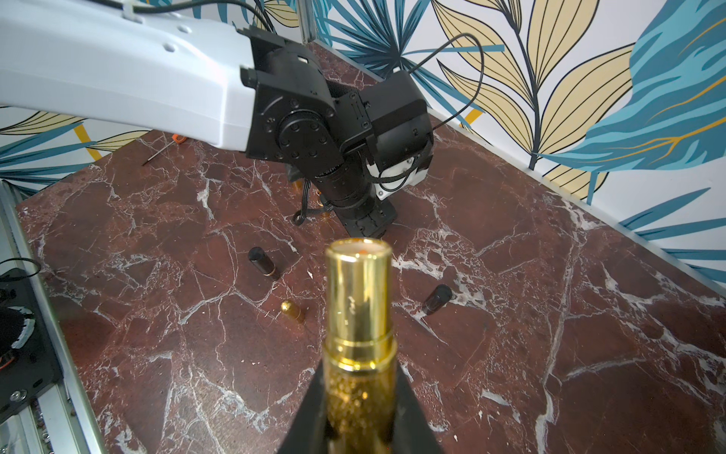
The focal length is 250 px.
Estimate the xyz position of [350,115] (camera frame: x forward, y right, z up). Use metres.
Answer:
(0.224, -0.005, 0.089)

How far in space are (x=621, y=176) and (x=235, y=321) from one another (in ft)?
2.10

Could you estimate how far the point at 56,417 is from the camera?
0.31 m

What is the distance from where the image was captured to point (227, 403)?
0.32m

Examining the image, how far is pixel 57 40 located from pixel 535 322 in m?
0.51

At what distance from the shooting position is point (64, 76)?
128 millimetres

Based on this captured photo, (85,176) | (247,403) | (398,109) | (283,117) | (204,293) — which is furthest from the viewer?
(85,176)

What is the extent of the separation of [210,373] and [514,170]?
23.14 inches

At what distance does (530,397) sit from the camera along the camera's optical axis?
32.0 centimetres

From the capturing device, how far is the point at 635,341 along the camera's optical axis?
34.9 centimetres

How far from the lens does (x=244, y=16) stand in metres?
0.61

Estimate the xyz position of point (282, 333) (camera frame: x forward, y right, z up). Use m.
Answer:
(0.356, -0.104, -0.143)

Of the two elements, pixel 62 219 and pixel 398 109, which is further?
pixel 62 219

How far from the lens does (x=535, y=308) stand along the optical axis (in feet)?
1.22

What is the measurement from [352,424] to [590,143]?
0.55 meters

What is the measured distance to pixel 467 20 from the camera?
0.44m

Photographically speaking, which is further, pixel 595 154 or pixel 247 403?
pixel 595 154

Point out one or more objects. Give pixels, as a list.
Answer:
- gold lipstick (360, 298)
